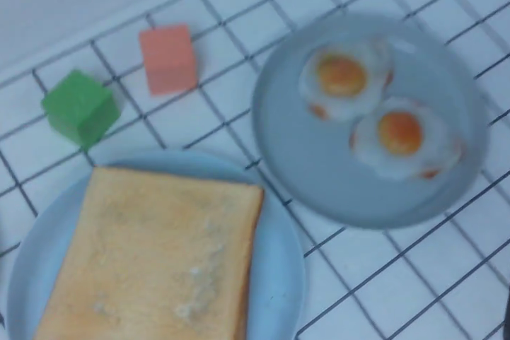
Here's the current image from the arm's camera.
Suppose a camera move to centre the toast slice at x=148, y=301 is too small. Which side of centre will the toast slice at x=148, y=301 still be on, left or right?
left
Scanning the photo from its right edge to its left, does the centre come before or after the toast slice at x=148, y=301?
before
